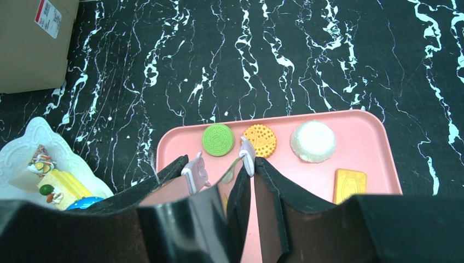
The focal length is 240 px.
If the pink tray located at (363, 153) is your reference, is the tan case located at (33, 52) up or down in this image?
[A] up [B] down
[A]
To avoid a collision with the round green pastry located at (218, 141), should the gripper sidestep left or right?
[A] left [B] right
[B]
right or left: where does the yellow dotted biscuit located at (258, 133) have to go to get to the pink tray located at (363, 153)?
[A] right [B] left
[A]
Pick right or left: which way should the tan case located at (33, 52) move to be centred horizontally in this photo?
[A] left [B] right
[B]
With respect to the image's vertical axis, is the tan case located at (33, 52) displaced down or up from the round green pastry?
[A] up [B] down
[A]
